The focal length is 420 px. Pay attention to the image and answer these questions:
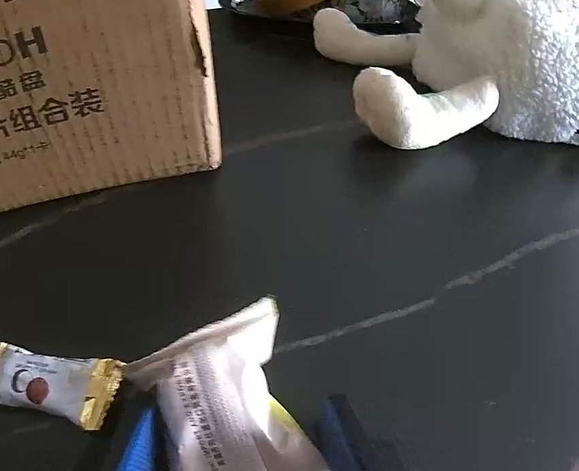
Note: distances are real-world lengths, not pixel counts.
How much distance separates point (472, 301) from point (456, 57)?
165 mm

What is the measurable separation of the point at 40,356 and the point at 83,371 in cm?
1.9

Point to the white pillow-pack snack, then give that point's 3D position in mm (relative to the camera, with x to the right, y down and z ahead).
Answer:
(235, 435), at (-13, 50, 96)

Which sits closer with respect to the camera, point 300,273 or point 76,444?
point 76,444

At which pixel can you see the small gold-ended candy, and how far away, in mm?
(52,384), 115 mm

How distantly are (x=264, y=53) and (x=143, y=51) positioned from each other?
0.629 feet

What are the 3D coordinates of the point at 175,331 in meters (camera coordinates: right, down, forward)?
(-0.041, 0.034, 0.143)

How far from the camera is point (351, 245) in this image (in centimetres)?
17.5

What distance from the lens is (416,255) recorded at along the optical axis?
17.2cm

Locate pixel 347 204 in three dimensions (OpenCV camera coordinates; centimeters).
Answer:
(2.7, -1.5, 19.2)

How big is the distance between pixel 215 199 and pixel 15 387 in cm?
12.0

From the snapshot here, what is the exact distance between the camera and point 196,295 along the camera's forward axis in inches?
6.09

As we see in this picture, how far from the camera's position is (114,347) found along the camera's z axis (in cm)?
13.7

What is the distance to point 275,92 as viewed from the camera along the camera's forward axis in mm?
269

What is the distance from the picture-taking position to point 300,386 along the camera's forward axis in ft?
0.43

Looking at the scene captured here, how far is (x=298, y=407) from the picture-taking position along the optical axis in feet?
0.41

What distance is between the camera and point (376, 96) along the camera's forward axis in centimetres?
20.6

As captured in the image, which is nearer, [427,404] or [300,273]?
[427,404]

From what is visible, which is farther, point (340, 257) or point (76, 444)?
point (340, 257)
